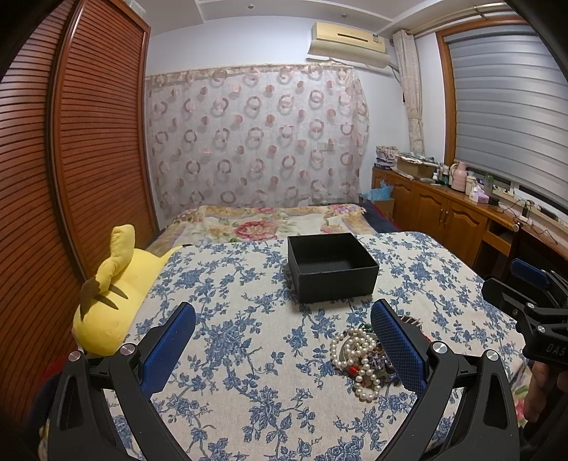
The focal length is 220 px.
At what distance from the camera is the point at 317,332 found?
0.907ft

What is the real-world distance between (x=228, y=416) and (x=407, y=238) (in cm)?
56.6

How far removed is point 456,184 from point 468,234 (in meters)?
0.508

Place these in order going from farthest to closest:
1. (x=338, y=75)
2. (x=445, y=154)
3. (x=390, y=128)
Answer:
(x=390, y=128), (x=338, y=75), (x=445, y=154)

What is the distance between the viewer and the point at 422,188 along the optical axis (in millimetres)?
1510

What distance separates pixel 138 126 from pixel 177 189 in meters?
1.160

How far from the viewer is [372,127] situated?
2042 mm

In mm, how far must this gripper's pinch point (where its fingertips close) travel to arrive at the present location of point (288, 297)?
219

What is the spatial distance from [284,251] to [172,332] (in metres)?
0.397

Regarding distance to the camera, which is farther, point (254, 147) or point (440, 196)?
point (254, 147)

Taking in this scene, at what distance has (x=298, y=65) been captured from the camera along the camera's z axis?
65.90 inches

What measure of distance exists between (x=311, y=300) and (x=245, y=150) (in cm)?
199.4

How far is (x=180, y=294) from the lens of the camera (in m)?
0.345

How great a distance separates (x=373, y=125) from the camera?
2030 millimetres

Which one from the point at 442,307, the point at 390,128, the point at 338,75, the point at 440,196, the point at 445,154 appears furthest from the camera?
the point at 390,128

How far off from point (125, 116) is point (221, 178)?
4.344 ft

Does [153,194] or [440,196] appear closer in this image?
[440,196]

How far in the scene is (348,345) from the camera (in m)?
0.235

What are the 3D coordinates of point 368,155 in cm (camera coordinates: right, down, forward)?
(95.1, -96.0, 218.6)

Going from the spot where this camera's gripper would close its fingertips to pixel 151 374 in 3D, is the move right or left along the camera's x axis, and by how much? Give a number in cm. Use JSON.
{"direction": "left", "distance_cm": 4.8}

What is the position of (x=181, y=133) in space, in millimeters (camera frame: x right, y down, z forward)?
(-1020, -1078, 1808)

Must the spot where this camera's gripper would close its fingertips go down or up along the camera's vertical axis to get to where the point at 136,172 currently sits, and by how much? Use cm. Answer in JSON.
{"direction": "up", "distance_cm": 43.0}

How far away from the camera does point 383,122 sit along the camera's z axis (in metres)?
2.020

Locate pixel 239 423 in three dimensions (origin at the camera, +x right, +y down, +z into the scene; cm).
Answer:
(-4.5, 18.3, 15.9)

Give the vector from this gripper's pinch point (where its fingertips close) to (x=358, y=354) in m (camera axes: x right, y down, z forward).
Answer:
(0.084, 0.093, 0.083)

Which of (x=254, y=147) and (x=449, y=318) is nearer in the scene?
(x=449, y=318)

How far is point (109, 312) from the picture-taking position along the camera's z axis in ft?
1.256
